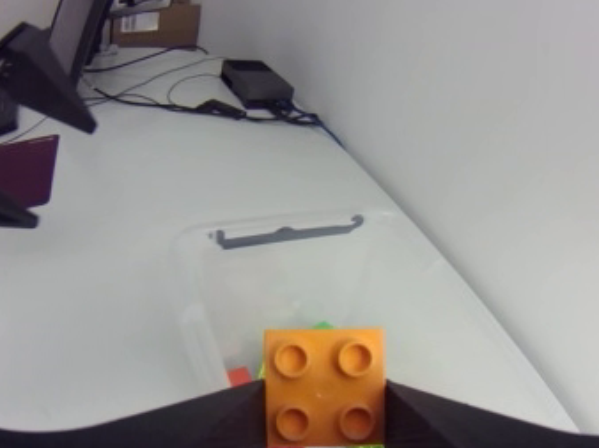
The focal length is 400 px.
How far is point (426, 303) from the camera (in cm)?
29.9
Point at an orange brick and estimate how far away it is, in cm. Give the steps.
Position in the image: (325, 376)
Endpoints: (325, 330), (325, 445)
Apparent size = 445 − 330 = 115 px
Real size ≈ 3.0 cm
Depth = focal length × real size / apparent size = 400 × 3.0 / 115 = 10.4 cm
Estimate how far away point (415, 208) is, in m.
0.666
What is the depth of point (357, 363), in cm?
10.2
